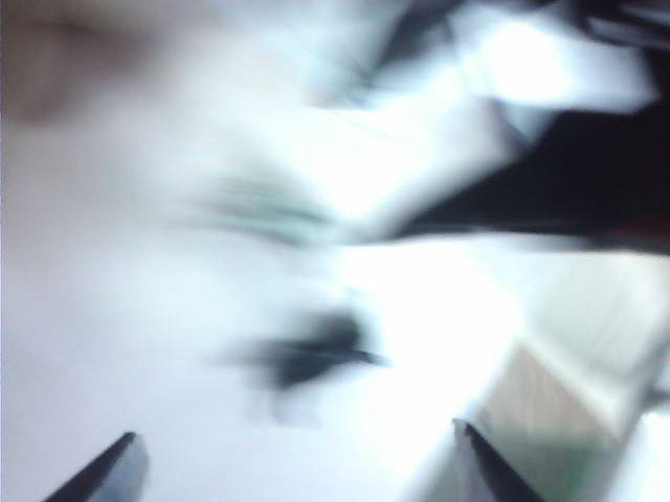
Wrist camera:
1. Please tell me whether the surface at (248, 27) or the surface at (186, 424) is farther from the camera.
the surface at (248, 27)
2. Please tell me whether the surface at (459, 289) or the surface at (560, 61) is farther from the camera.
the surface at (560, 61)
3. Please tell me whether the surface at (436, 440) or the surface at (497, 466) is farther from the camera.
the surface at (436, 440)
4. I'd like to know the distance between the surface at (436, 440) and the surface at (459, 289). Measure in m.
0.079 m
